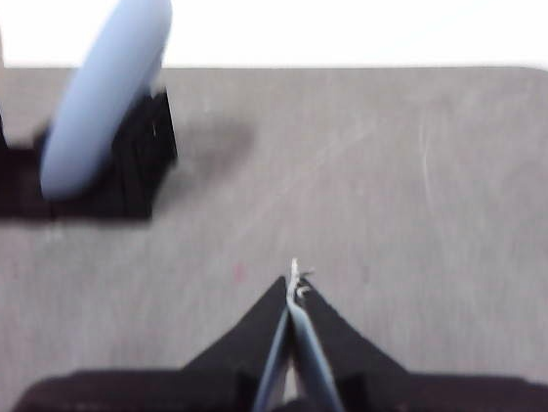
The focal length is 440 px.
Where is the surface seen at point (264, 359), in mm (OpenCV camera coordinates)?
(-2, 29, 83)

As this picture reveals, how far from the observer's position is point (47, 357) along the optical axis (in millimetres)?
262

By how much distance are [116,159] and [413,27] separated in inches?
21.47

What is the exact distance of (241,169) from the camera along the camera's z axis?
445mm

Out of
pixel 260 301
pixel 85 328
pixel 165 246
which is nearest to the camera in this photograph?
pixel 260 301

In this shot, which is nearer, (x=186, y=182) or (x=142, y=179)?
(x=142, y=179)

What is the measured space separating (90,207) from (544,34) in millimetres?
707

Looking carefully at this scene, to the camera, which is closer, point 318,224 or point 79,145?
point 79,145

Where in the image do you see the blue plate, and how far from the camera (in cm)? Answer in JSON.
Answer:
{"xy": [105, 105], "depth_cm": 28.7}

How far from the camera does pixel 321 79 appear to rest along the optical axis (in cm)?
67.9

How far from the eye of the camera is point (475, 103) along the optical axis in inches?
22.88

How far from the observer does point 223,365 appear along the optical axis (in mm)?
81

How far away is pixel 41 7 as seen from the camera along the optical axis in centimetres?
69.8

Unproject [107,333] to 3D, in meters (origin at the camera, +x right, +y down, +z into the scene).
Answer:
(-0.101, 0.077, 0.275)

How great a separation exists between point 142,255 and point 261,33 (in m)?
0.49

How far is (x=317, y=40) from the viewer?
707mm

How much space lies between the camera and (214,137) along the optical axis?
509 millimetres

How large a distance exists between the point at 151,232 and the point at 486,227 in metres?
0.27
